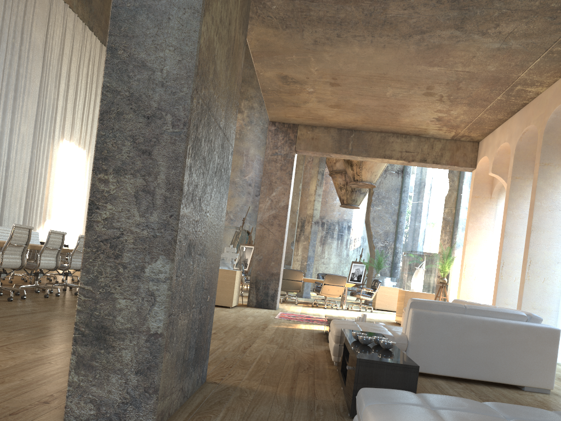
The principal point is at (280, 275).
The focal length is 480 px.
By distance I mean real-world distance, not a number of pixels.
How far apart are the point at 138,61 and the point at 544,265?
640 cm

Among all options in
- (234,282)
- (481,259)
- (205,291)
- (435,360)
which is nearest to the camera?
(205,291)

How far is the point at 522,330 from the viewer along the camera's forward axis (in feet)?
14.5

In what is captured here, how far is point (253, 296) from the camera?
997 cm

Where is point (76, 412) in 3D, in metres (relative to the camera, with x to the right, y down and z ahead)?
(-0.97, 0.65, 2.29)

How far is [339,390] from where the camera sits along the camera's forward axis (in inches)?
141

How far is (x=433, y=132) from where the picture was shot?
938cm

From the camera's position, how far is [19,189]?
14.5 metres

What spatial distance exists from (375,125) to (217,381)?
7377 millimetres

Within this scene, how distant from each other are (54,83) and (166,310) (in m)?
16.4

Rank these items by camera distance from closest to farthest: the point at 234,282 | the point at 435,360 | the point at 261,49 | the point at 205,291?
the point at 205,291, the point at 435,360, the point at 261,49, the point at 234,282

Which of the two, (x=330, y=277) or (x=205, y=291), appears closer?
(x=205, y=291)

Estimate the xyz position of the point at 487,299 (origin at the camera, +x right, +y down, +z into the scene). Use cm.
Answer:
(1072, 121, 2496)

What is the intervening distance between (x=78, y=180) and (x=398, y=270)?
53.2 feet

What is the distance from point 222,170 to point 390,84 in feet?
17.2

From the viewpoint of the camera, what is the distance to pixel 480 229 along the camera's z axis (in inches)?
382

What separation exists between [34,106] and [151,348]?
1533cm

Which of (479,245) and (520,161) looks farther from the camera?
(479,245)

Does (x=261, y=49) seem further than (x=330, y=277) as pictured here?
No

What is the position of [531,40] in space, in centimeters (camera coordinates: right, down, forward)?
(294, -275, 563)

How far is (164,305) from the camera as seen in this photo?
2257mm

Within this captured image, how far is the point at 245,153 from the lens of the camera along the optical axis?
2382cm

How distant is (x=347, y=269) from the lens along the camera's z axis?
23.5 m
